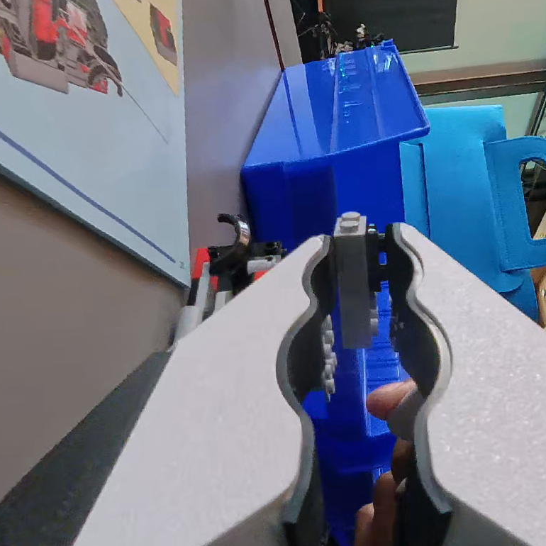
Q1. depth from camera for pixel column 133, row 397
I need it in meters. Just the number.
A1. 0.09

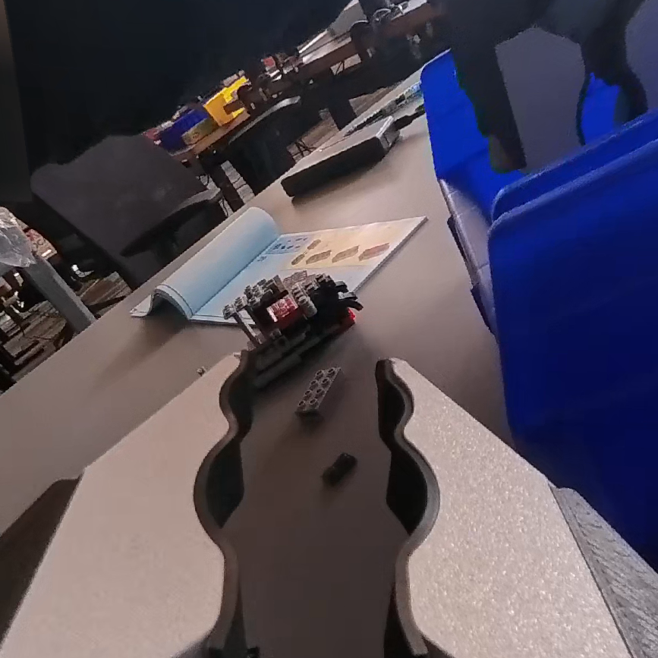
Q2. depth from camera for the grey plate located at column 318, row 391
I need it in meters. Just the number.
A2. 0.32

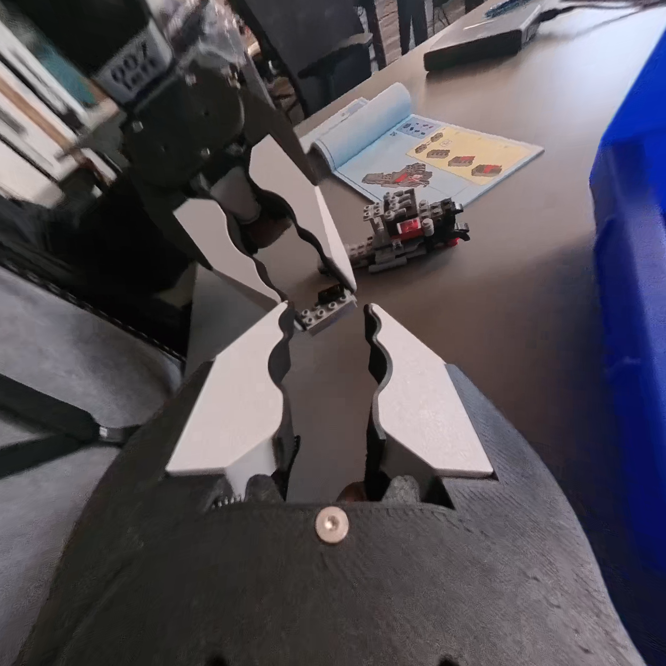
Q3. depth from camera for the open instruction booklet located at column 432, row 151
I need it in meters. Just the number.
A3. 0.30

